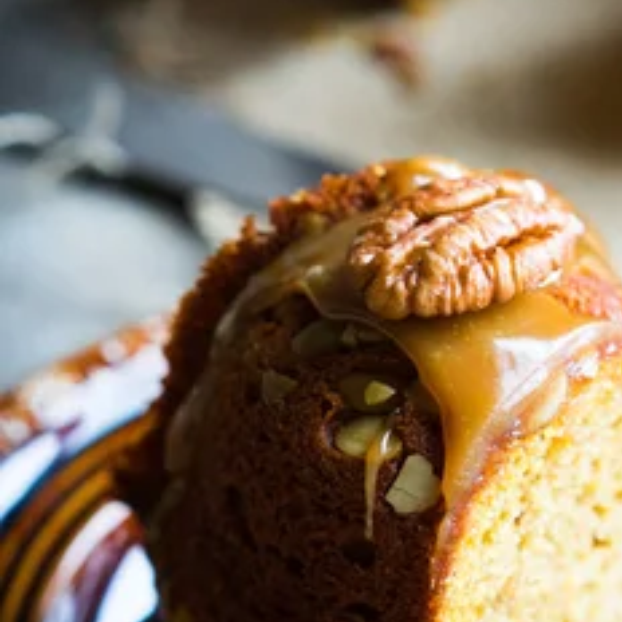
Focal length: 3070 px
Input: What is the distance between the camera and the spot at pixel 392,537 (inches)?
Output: About 13.8 inches.
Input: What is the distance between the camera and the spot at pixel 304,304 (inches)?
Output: About 14.3 inches.
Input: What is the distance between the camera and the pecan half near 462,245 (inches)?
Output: About 13.8 inches.
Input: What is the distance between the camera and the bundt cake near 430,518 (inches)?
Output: About 13.7 inches.
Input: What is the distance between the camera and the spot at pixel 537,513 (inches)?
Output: About 14.2 inches.
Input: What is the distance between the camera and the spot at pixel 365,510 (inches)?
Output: About 13.9 inches.
